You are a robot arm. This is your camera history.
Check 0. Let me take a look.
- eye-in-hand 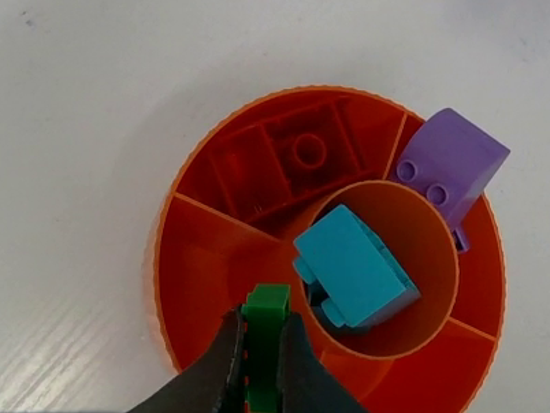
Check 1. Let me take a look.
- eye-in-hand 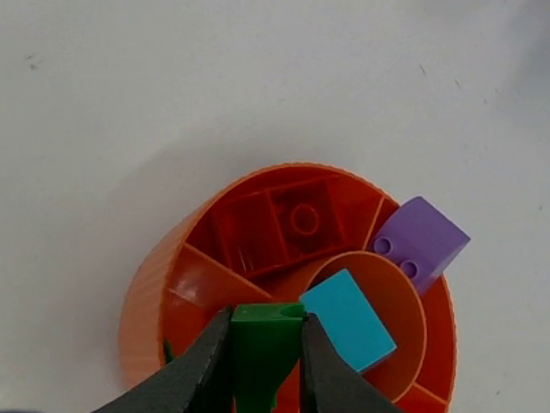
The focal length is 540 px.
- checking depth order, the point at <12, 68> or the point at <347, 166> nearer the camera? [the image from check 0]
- the point at <347, 166>
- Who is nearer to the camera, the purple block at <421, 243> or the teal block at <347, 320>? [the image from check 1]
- the teal block
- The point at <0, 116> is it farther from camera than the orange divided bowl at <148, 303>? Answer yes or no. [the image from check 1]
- yes
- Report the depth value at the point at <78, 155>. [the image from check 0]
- 278 millimetres
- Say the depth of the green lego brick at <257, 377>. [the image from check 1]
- 139 millimetres
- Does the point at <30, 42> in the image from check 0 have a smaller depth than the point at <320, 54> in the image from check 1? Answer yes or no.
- yes
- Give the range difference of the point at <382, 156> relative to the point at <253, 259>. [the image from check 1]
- 165 millimetres
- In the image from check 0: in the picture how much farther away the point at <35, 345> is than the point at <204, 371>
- 157 millimetres
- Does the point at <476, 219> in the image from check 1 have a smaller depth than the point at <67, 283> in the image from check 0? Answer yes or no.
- no
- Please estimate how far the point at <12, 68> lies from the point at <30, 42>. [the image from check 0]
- 17 millimetres
